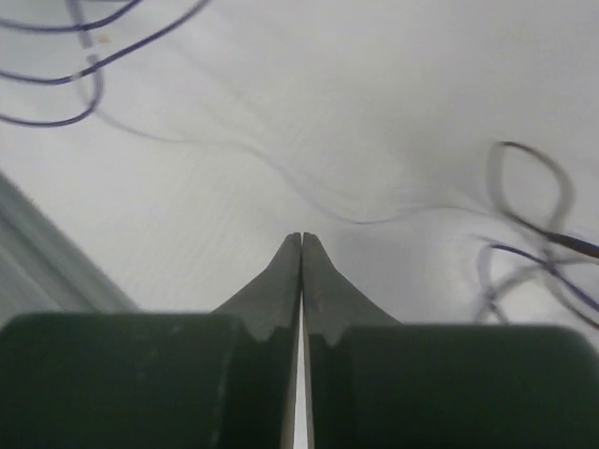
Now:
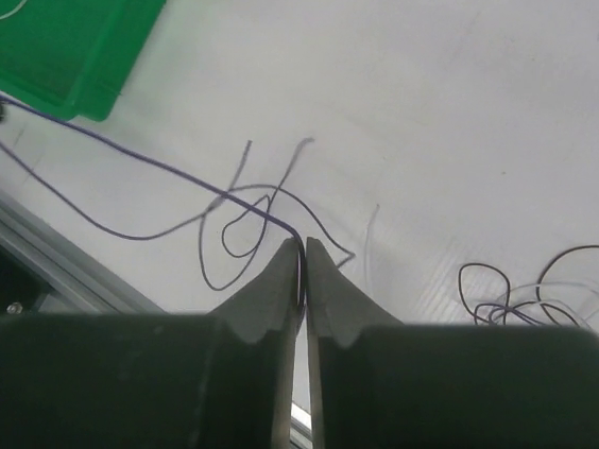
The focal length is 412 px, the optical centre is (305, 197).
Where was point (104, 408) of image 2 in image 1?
on the gripper
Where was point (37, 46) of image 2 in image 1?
out of view
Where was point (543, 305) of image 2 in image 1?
out of view
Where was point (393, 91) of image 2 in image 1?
out of view
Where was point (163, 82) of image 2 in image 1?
out of view
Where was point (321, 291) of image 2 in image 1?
on the gripper
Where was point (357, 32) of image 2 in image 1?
out of view
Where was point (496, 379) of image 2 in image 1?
on the gripper
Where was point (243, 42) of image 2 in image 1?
out of view
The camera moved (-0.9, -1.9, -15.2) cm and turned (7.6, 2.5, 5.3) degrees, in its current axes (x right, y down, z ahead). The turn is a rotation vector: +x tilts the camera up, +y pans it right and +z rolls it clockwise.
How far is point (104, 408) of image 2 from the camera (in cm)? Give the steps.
In image 1: it moves with the camera, so can't triangulate
Depth ~ 2.9 cm
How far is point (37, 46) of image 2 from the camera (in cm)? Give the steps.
In image 1: out of view, so can't triangulate
Depth ~ 48.0 cm
